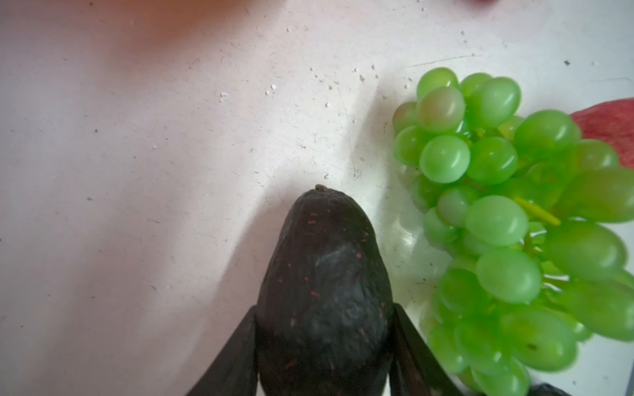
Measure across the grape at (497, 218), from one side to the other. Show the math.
Actual size ≈ 1.8 cm
Edges: (487, 244), (506, 197)
Size in the image = √((506 − 487)² + (244 − 197)²) = 51 px
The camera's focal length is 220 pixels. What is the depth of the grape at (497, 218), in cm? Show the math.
Distance from the camera = focal length × actual size / size in the image = 220 × 1.8 / 51 = 7.8 cm
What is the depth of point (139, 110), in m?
0.125
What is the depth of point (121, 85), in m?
0.125
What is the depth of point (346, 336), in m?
0.069
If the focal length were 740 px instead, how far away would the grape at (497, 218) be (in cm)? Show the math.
Distance from the camera = focal length × actual size / size in the image = 740 × 1.8 / 51 = 26.1 cm
